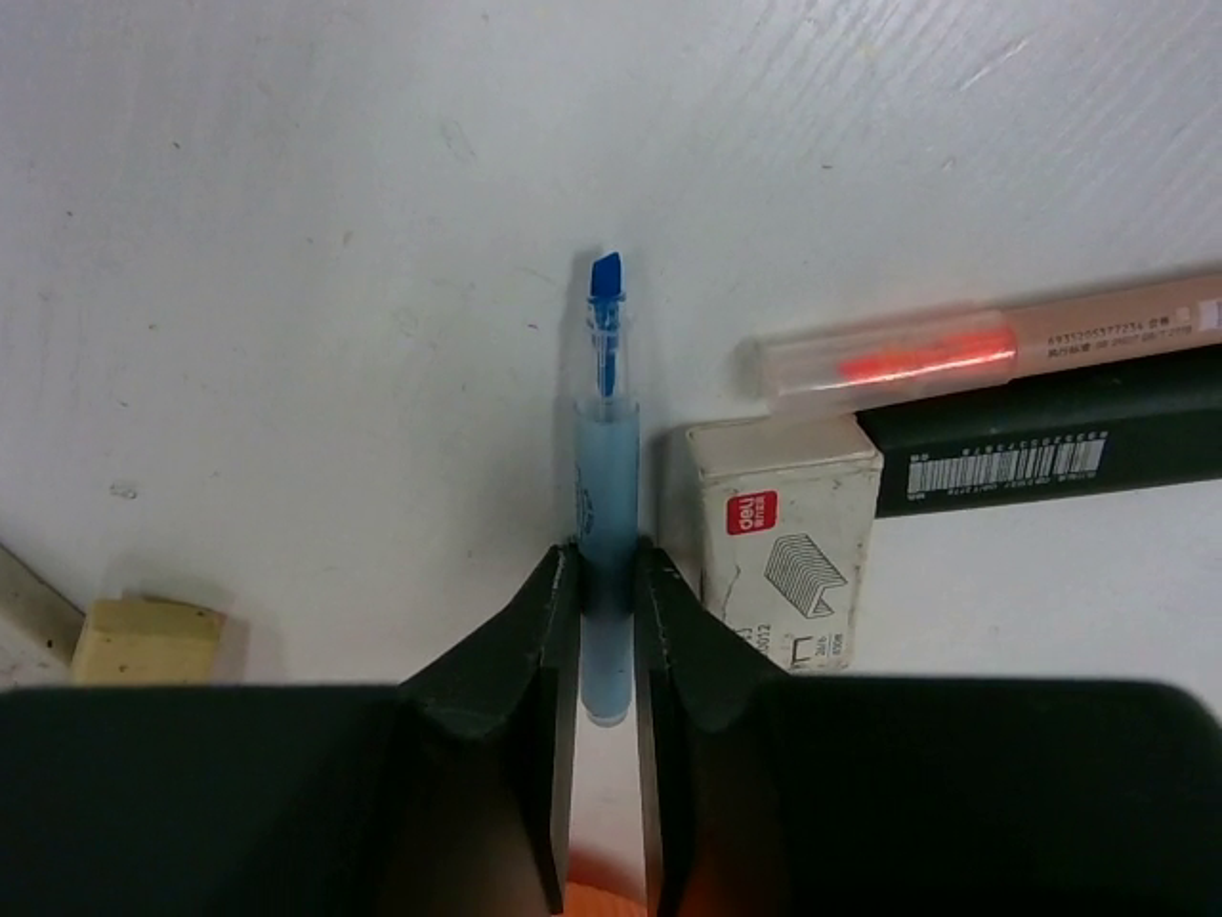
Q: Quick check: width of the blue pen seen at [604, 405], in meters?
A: 0.010 m
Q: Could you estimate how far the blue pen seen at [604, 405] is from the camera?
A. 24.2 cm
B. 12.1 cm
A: B. 12.1 cm
